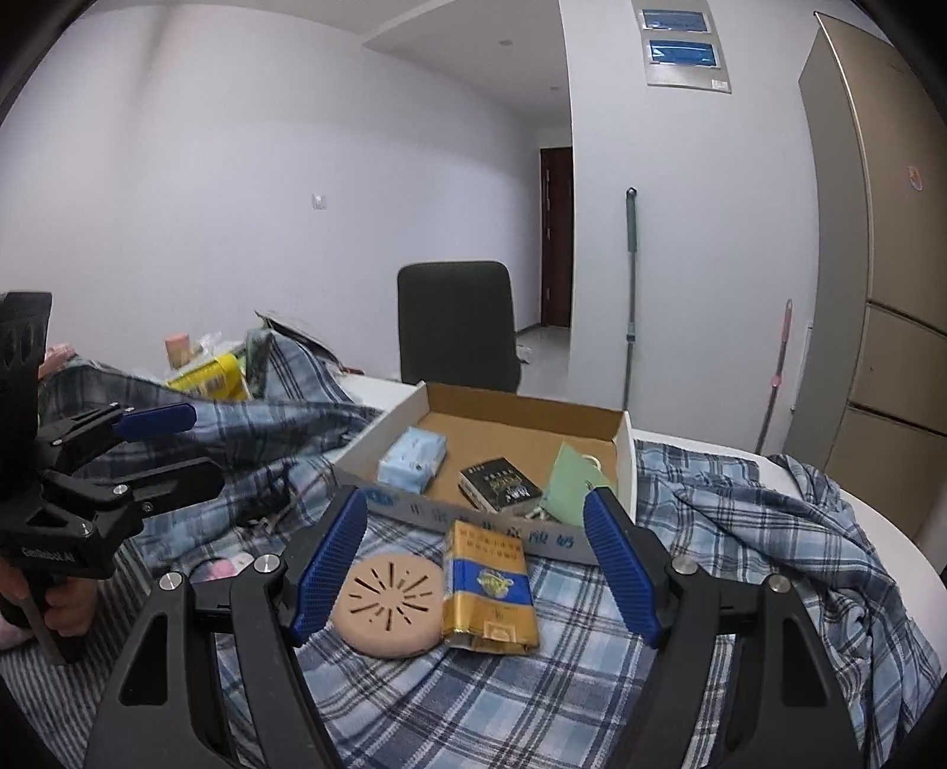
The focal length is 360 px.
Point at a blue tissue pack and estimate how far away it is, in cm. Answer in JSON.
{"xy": [412, 460], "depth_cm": 31.4}
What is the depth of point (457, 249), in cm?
272.2
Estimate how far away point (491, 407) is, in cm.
41.9
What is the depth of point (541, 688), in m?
0.149
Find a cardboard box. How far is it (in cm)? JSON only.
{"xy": [485, 425], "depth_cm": 42.1}
